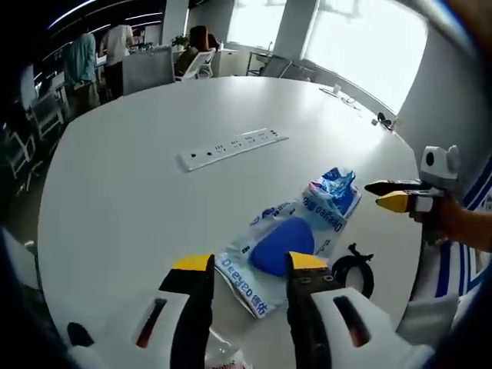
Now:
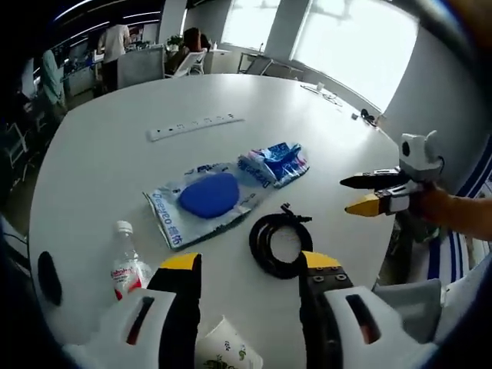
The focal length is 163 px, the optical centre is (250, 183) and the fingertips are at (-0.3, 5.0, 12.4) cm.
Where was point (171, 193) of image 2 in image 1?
[241, 253]
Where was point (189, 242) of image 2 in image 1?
[275, 308]
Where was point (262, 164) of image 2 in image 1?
[328, 201]
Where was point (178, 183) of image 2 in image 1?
[246, 238]
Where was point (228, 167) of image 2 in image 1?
[295, 209]
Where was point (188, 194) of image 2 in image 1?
[262, 252]
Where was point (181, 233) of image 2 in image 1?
[263, 300]
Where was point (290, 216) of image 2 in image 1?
[357, 257]
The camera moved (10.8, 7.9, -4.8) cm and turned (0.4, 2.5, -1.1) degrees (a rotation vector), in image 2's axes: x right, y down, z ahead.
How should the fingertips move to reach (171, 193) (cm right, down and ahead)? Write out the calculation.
Match in image 1: (241, 253)
Lens distortion: too large to triangulate
Depth ≈ 24.9 cm
Right of the camera ≈ -13.2 cm
Down from the camera ≈ 1.6 cm
Offset = (right, down, depth) − fingertips = (-13.2, 1.6, 24.9) − (-0.3, 5.0, 12.4) = (-12.9, -3.4, 12.5) cm
Between the fingers? no
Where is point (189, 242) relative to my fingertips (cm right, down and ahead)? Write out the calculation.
Match in image 1: (275, 308)
Lens distortion: too large to triangulate
Depth ≈ 21.0 cm
Right of the camera ≈ -8.7 cm
Down from the camera ≈ 8.4 cm
Offset = (right, down, depth) − fingertips = (-8.7, 8.4, 21.0) − (-0.3, 5.0, 12.4) = (-8.4, 3.4, 8.6) cm
Between the fingers? no
